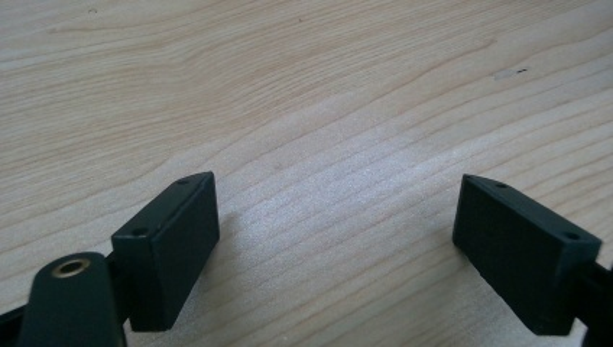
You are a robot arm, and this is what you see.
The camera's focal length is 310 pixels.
Guess how far the spot at pixel <181, 51> is from the lens. Round it.
14 cm.
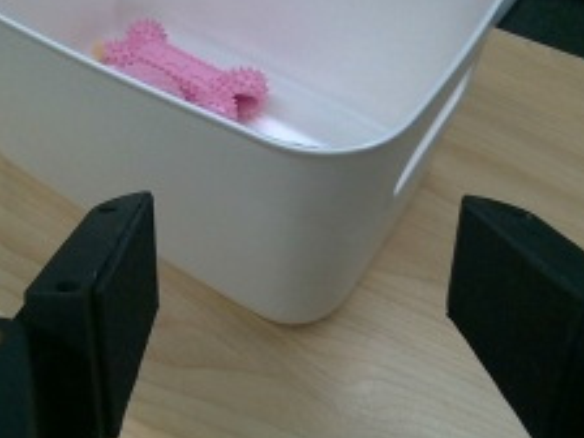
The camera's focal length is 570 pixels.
Guess how far the spot at pixel <561, 116> is from the lens. Round it.
40 cm.
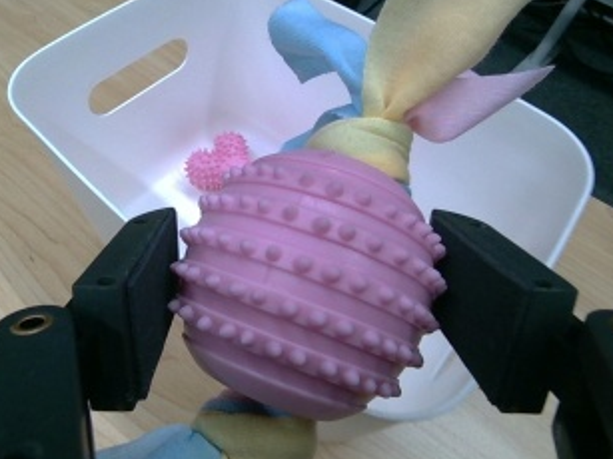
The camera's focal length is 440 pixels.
Guess how far the spot at pixel <612, 318> is from the lens. Round it.
7 cm.
